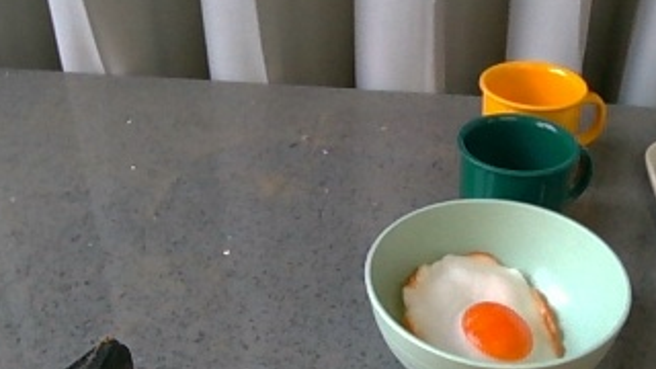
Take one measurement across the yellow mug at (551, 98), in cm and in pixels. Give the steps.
Real size ≈ 9.8 cm
Edges: (480, 76), (605, 116)
Size in the image = √((605 − 480)² + (116 − 76)²) = 131 px
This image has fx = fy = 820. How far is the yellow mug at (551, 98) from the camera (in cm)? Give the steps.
Depth = focal length × real size / size in the image = 820 × 9.8 / 131 = 61.3 cm
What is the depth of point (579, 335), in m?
0.425
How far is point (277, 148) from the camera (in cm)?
62.7
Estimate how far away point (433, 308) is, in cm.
42.5
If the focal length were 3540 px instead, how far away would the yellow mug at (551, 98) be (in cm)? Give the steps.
Depth = focal length × real size / size in the image = 3540 × 9.8 / 131 = 264.8 cm
